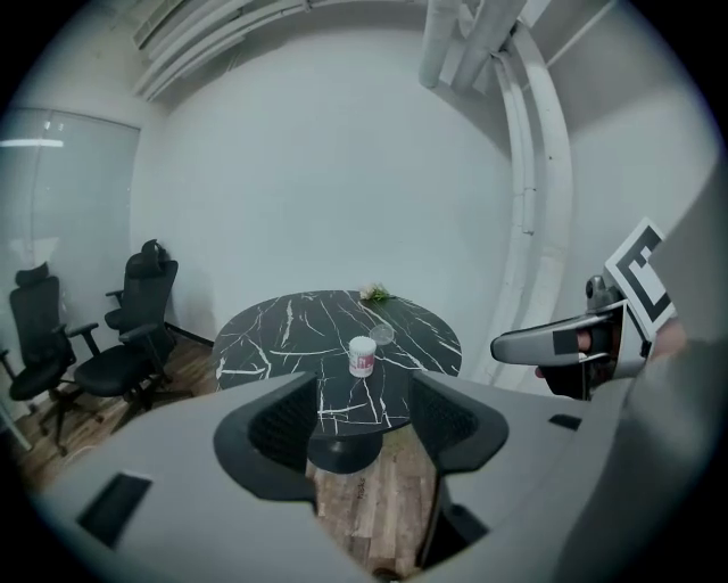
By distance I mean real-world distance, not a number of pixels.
How far does the point at (308, 268) sit from the point at (444, 202)?
Answer:
84.9 centimeters
delta depth the point at (350, 286) vs the lid seen at (362, 341)?
Answer:
63.8 centimeters
How far do you reckon the point at (358, 292) is from the lid seen at (362, 341)?
Answer:
62.1 centimeters
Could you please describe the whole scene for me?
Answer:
This is a fisheye view of a plain, light-walled room with a wooden-look floor, pipes along the wall and ceiling, and two black office chairs on the left. In the middle is a rounded dark table with white veining, with a few small items on it. Gripper jaws are in the foreground, and another device with a black-and-white marker is on the right.
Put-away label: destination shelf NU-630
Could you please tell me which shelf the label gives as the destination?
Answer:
The label gives the destination as shelf NU-630.
how far the point at (291, 204) from the point at (340, 199)
Answer:
30.2 centimeters
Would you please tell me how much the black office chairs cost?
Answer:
Sorry, the photo can't tell me that.
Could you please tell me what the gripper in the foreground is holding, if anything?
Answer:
The gripper in the foreground is open and doesn't appear to be holding anything.
